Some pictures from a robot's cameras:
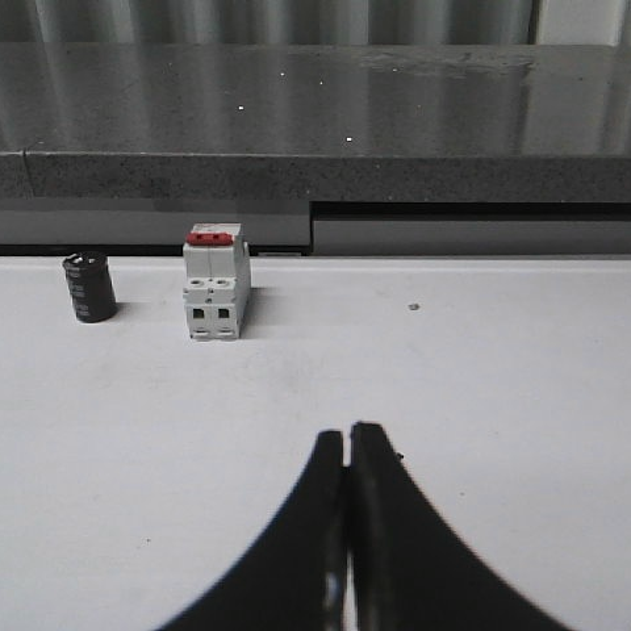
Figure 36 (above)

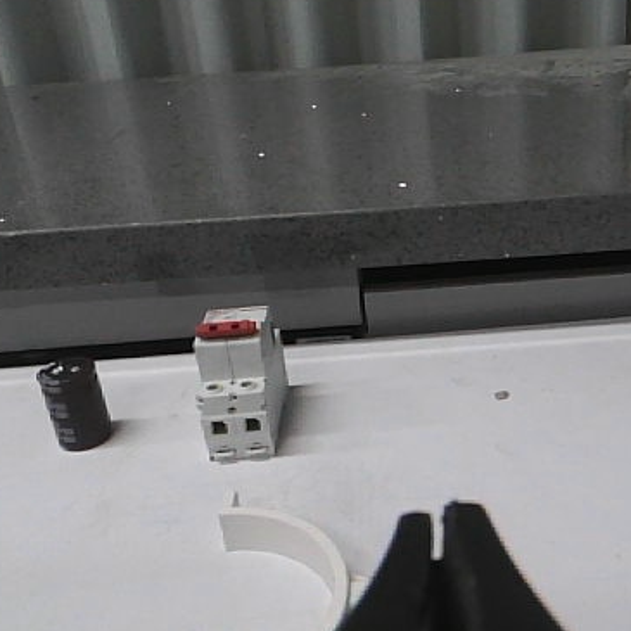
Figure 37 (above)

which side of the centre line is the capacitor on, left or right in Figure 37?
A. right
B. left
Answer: B
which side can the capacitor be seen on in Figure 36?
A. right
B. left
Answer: B
